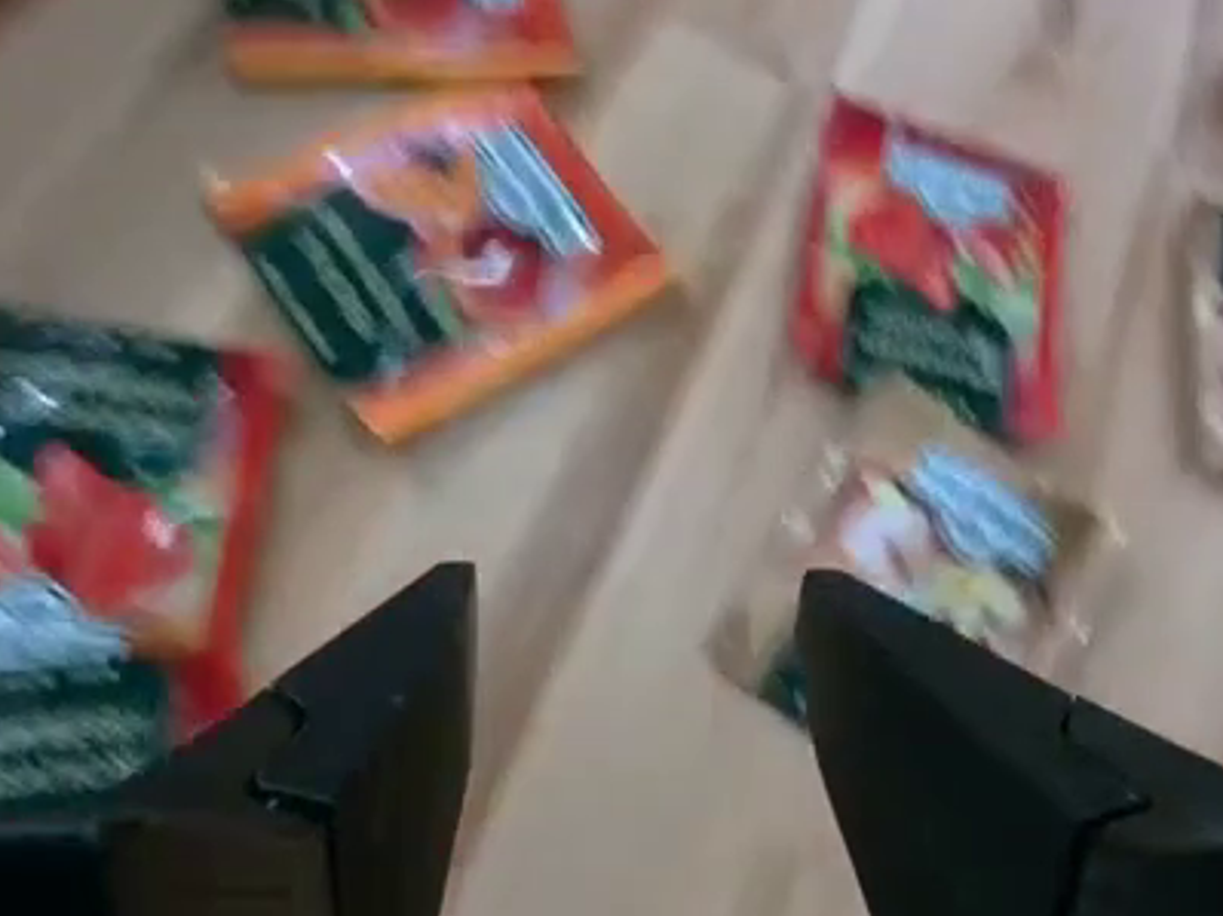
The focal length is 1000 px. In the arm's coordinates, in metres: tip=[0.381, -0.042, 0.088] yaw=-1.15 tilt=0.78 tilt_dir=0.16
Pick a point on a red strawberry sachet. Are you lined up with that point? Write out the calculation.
Red strawberry sachet: pixel (26, 647)
Where the gripper would land if lowered straight down: (514, 720)
Offset right in the picture ≈ -0.083 m
Offset up in the picture ≈ 0.009 m
Picture right, in the arm's axes = (cos(yaw), sin(yaw)) = (cos(-1.15), sin(-1.15)) = (0.408, -0.913)
Picture up, in the arm's axes = (-sin(yaw), cos(yaw)) = (0.913, 0.408)
Move = offset right · picture right + offset up · picture up = -0.083 · (0.408, -0.913) + 0.009 · (0.913, 0.408) = (-0.026, 0.079) m
Goal = tip + move = (0.381, -0.042) + (-0.026, 0.079) = (0.355, 0.037) m
Distance to move = √((-0.026)² + 0.079²) = 0.083 m
Lined up (within 0.02 m)? 0.083 ≥ 0.02, so no
